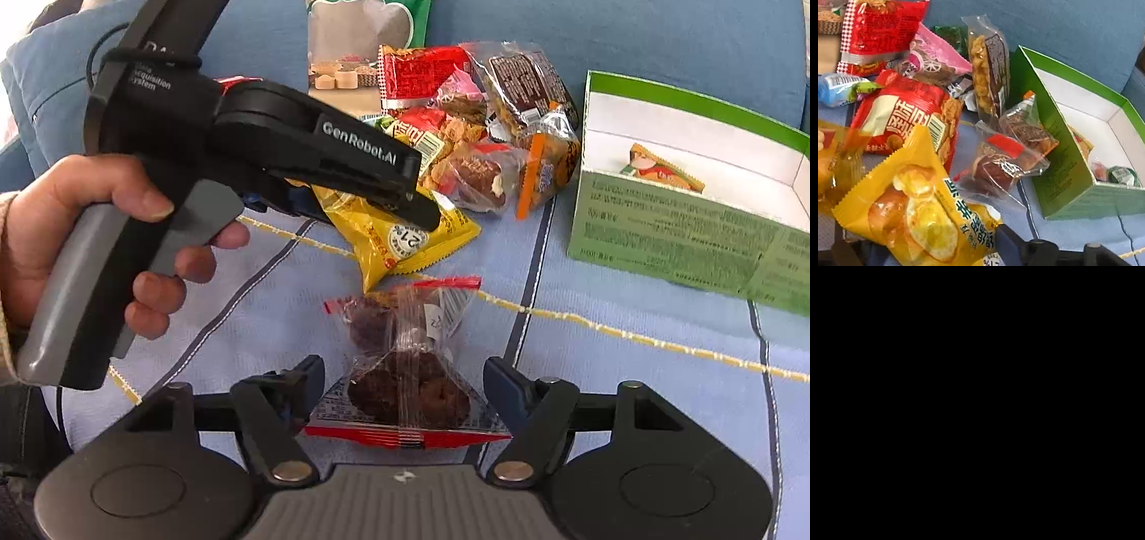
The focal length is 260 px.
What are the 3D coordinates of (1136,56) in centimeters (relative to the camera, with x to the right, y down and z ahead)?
(31.2, -16.1, 42.6)

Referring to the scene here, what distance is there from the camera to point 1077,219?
0.251m

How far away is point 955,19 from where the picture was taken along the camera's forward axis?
29.4 centimetres

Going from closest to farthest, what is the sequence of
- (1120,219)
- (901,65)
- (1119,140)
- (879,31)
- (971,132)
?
(879,31)
(901,65)
(971,132)
(1120,219)
(1119,140)

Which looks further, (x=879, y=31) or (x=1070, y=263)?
(x=879, y=31)

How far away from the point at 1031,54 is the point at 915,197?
0.943ft

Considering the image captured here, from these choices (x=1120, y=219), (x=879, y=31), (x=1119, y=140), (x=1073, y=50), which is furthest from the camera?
(x=1119, y=140)

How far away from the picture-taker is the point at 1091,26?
0.361m

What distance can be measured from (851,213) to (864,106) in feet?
0.386

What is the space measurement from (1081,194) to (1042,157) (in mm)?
48

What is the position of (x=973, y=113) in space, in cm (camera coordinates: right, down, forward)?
(-0.8, -2.1, 27.9)

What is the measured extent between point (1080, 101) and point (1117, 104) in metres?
0.098

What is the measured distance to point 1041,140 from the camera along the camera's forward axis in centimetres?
20.9

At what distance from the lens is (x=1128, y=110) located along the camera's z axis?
1.439 feet

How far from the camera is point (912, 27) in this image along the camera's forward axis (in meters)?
0.244

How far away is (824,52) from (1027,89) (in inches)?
8.62

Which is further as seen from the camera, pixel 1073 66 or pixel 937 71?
pixel 1073 66

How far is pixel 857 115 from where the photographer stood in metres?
0.186

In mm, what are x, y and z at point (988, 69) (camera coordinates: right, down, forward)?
(7, -58, 229)

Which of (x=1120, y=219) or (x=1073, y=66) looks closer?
(x=1120, y=219)

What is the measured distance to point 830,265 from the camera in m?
0.072

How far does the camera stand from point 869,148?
17.4 cm

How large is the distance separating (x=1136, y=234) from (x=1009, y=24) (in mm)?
332
